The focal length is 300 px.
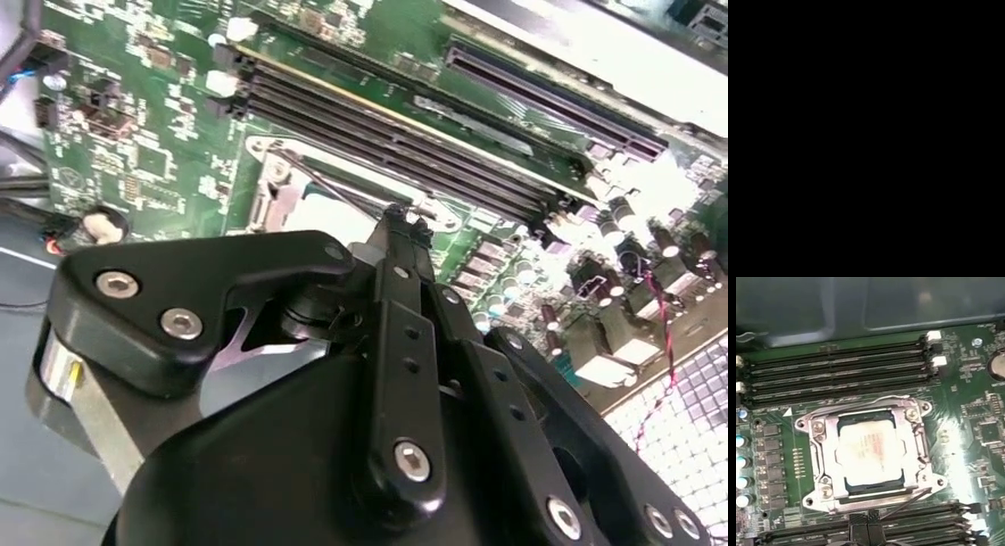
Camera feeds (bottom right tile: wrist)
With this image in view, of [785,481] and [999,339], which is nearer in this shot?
[785,481]

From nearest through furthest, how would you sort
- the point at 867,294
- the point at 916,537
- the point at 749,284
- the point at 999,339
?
the point at 749,284 → the point at 867,294 → the point at 916,537 → the point at 999,339

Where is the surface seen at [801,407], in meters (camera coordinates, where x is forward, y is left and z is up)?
(0.224, 0.052, 0.003)

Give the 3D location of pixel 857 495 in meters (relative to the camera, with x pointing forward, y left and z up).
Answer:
(0.210, 0.009, -0.059)

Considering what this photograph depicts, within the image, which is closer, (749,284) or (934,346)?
(749,284)

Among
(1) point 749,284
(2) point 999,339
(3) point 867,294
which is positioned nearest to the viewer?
(1) point 749,284

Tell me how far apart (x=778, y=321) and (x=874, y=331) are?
0.243 feet

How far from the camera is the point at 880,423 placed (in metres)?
0.220

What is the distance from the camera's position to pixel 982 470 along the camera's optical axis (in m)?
0.227

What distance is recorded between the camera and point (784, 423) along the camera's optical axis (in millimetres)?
221

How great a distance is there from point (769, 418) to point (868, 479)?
0.085 m

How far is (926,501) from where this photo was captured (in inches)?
8.56

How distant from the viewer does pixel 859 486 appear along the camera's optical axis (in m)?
0.210

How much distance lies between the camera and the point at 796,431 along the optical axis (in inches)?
8.67

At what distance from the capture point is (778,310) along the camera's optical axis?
192 millimetres

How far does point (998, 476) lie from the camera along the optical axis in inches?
8.96

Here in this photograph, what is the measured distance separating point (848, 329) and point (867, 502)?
128 mm

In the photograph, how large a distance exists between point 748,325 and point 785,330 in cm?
2.6

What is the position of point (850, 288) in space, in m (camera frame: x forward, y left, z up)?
(0.180, 0.012, 0.074)

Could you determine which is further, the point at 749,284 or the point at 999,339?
the point at 999,339

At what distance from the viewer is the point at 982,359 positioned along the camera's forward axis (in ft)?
0.808

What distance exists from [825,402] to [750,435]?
0.060 meters

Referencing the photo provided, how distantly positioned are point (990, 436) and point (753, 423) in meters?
0.177
